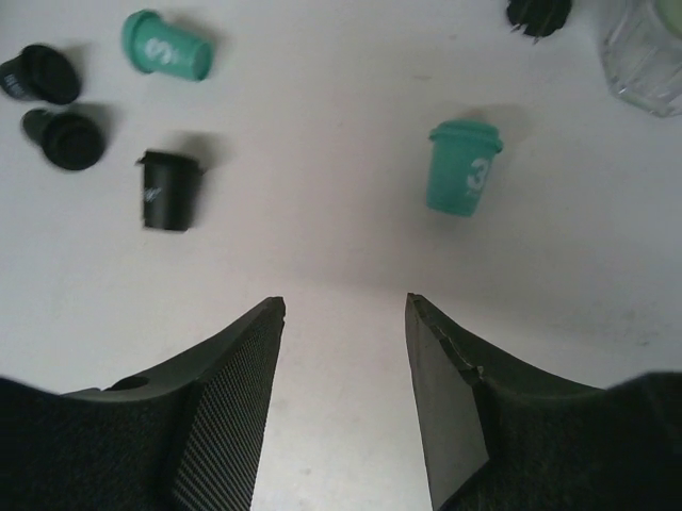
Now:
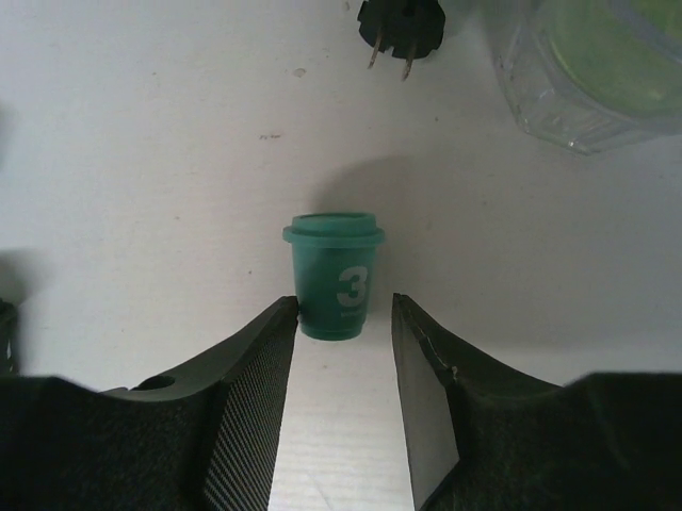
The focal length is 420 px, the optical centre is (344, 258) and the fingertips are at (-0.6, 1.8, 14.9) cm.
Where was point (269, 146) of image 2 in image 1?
[420, 84]
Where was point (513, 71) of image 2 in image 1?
[616, 48]
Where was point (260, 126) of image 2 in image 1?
[416, 69]
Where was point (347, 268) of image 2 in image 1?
[477, 159]
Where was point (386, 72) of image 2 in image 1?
[517, 44]
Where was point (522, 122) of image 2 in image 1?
[616, 89]
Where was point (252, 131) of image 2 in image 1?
[409, 72]
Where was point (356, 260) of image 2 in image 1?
[483, 152]
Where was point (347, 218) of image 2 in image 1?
[481, 124]
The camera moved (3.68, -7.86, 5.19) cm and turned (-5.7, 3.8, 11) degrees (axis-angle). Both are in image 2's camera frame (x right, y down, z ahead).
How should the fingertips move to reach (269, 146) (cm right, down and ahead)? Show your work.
Same point in image 1: (420, 84)
Lens distortion: small
Without the rotation = (420, 84) rotated by (5.7, -3.8, -11) degrees = (355, 25)
Disparity in y = 25 - 146 = -121 px
Pixels from centre = 25 - 258 = -233 px
Depth = (focal length * move down - pixels from centre * move ahead) / disparity = (420 * (-7.86) - (-233) * 5.19) / (-121) = (-3301.2 - (-1209.27)) / (-121) = -2091.93 / (-121) = 17.3 cm
Right of the camera = (x - centre x) * depth / focal length = (269 - 344) * 17.3 / 420 = -3.1 cm
Down from the camera = (y - centre y) * depth / focal length = (146 - 258) * 17.3 / 420 = -4.6 cm
From the fingertips = (right, down, depth) - fingertips = (-3.1, -4.6, 17.3) - (-0.6, 1.8, 14.9) = (-2.5, -6.4, 2.4) cm
If I closed now, would that point be between the fingertips? no
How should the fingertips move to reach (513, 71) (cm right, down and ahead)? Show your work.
Same point in image 1: (616, 48)
Lens distortion: small
Without the rotation = (616, 48) rotated by (5.7, -3.8, -11) degrees = (544, -46)
Disparity in y = -46 - 71 = -117 px
Pixels from centre = -46 - 258 = -304 px
Depth = (focal length * move down - pixels from centre * move ahead) / disparity = (420 * (-7.86) - (-304) * 5.19) / (-117) = (-3301.2 - (-1577.76)) / (-117) = -1723.44 / (-117) = 14.7 cm
Right of the camera = (x - centre x) * depth / focal length = (513 - 344) * 14.7 / 420 = 5.9 cm
Down from the camera = (y - centre y) * depth / focal length = (71 - 258) * 14.7 / 420 = -6.5 cm
From the fingertips = (right, down, depth) - fingertips = (5.9, -6.5, 14.7) - (-0.6, 1.8, 14.9) = (6.5, -8.3, -0.2) cm
If I closed now, would that point be between the fingertips? no
